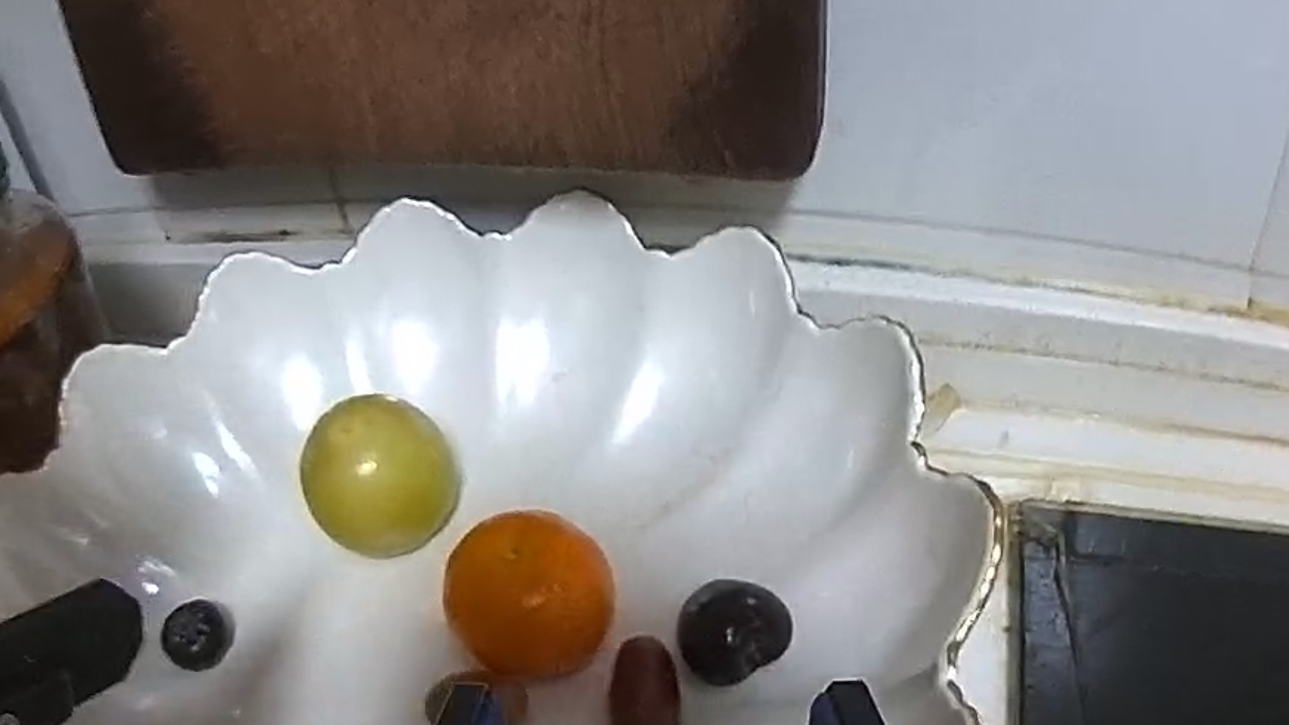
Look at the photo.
Query: What does the dark wrinkled fruit at <730, 628> measure across (cm)? Just the number.
Result: 2.9
